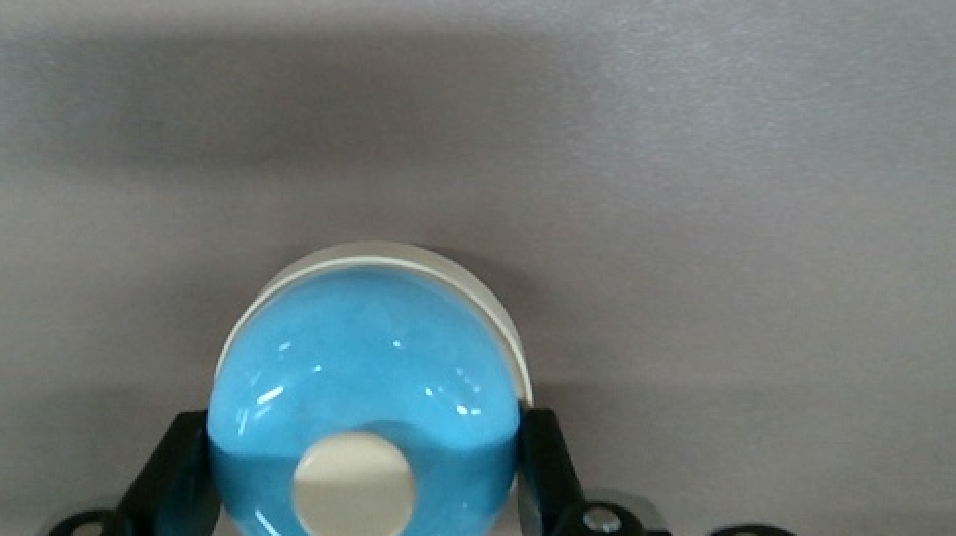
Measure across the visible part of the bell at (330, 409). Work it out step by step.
True size ~ 5.2 cm
Edges: (215, 384), (514, 449)
Size in the image = sqrt((514 - 215)**2 + (449 - 384)**2) = 306 px
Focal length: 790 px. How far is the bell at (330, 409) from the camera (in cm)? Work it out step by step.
Distance = focal length * true size / size in the image = 790 * 5.2 / 306 = 13.4 cm
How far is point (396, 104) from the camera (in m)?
0.16
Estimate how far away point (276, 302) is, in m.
0.14
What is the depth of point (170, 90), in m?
0.16
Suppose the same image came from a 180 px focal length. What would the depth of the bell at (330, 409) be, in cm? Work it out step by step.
Distance = focal length * true size / size in the image = 180 * 5.2 / 306 = 3.1 cm
